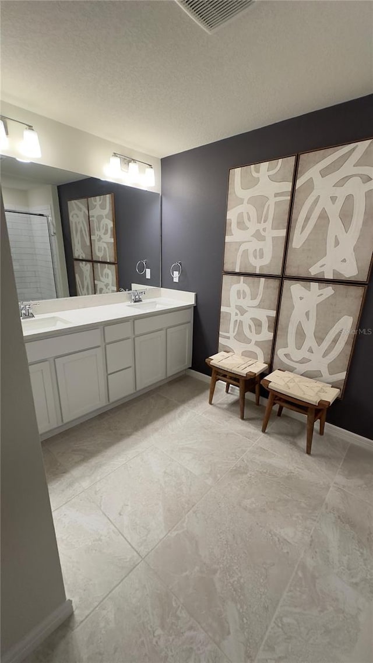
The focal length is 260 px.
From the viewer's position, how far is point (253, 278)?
2395mm

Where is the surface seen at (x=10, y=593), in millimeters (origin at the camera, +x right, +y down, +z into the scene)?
(-570, 850, 838)

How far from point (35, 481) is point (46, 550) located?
0.97ft

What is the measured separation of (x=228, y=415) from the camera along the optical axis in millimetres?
2434

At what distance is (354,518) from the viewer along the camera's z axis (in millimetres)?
1487

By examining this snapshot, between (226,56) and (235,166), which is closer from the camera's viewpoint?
(226,56)

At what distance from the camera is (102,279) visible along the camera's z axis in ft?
8.77

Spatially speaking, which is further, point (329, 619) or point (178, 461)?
point (178, 461)

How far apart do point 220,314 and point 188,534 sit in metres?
1.88

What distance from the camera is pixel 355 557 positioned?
4.26 feet

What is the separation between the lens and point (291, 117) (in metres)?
1.96

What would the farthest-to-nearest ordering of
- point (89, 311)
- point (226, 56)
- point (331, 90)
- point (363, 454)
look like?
1. point (89, 311)
2. point (363, 454)
3. point (331, 90)
4. point (226, 56)

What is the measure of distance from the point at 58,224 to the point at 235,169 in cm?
164

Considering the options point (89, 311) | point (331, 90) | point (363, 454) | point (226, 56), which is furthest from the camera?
point (89, 311)

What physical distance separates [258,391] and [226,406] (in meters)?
0.35

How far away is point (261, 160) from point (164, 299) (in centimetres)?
169

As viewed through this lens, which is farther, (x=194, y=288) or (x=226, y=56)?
(x=194, y=288)

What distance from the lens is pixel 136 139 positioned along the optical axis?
7.82 feet

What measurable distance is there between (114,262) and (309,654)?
291 centimetres

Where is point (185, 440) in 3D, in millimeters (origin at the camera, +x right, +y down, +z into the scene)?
(-12, 879, 2078)

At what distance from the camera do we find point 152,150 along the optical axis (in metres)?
2.64

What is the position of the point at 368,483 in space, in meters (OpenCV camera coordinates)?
(1.22, 1.02, 1.72)

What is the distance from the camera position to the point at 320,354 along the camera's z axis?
84.4 inches
